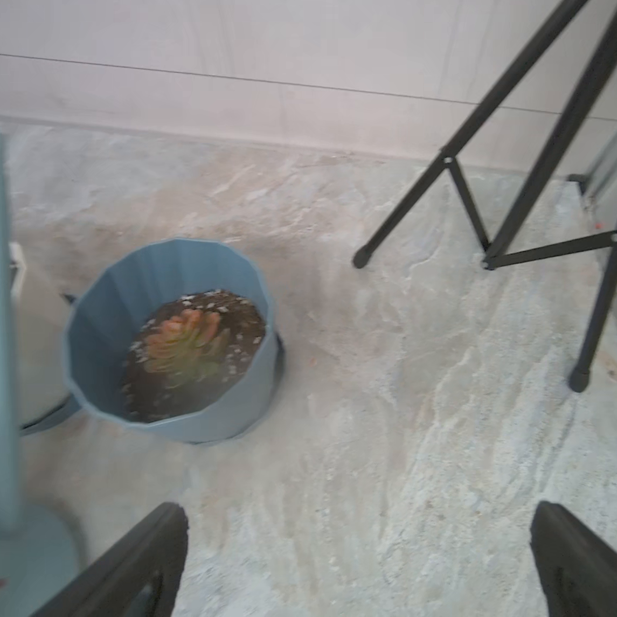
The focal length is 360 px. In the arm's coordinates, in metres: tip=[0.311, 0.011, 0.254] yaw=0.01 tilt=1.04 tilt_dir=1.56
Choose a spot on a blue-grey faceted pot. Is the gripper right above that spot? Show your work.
Blue-grey faceted pot: pixel (176, 268)
Going straight down, the gripper lands at: (342, 552)
Gap right in the image: about -0.153 m
Gap up in the image: about 0.192 m
Image right, in the arm's axes = (cos(yaw), sin(yaw)) = (cos(0.01), sin(0.01)) = (1.000, 0.010)
Image up, in the arm's axes = (-sin(yaw), cos(yaw)) = (-0.010, 1.000)
Move = gap right * image right + gap up * image up = -0.153 * (1.000, 0.010) + 0.192 * (-0.010, 1.000) = (-0.155, 0.190) m
Goal = tip + move = (0.311, 0.011) + (-0.155, 0.190) = (0.156, 0.201) m
Length of the move = sqrt((-0.155)^2 + 0.190^2) = 0.245 m
Lined up (within 0.02 m)? 0.245 >= 0.02, so no
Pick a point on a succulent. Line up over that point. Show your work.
Succulent: pixel (187, 344)
Going straight down, the gripper lands at: (342, 552)
Gap right in the image: about -0.129 m
Gap up in the image: about 0.126 m
Image right, in the arm's axes = (cos(yaw), sin(yaw)) = (cos(0.01), sin(0.01)) = (1.000, 0.010)
Image up, in the arm's axes = (-sin(yaw), cos(yaw)) = (-0.010, 1.000)
Move = gap right * image right + gap up * image up = -0.129 * (1.000, 0.010) + 0.126 * (-0.010, 1.000) = (-0.130, 0.125) m
Goal = tip + move = (0.311, 0.011) + (-0.130, 0.125) = (0.181, 0.136) m
Length of the move = sqrt((-0.130)^2 + 0.125^2) = 0.180 m
Lined up already (within 0.02 m)? 0.180 >= 0.02, so no
